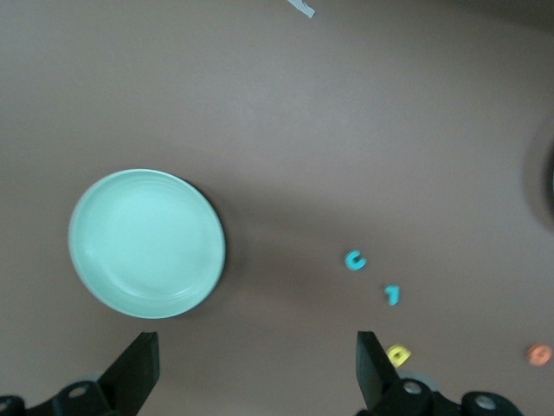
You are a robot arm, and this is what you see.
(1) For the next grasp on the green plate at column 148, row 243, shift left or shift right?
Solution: left
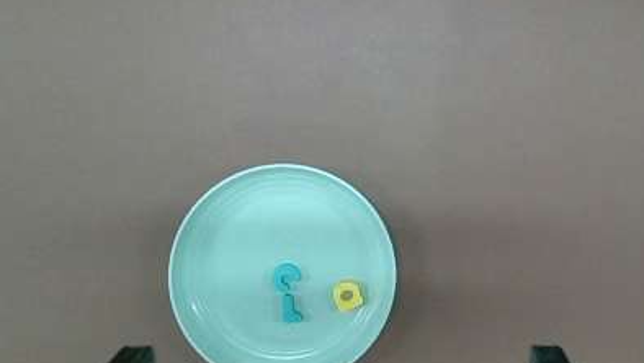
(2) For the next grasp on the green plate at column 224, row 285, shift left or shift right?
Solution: left
